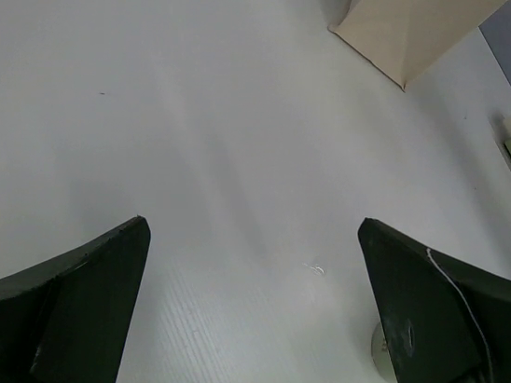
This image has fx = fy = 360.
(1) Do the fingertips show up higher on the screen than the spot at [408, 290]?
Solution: yep
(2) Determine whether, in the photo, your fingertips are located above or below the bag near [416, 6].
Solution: below
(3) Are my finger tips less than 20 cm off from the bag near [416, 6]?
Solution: nope
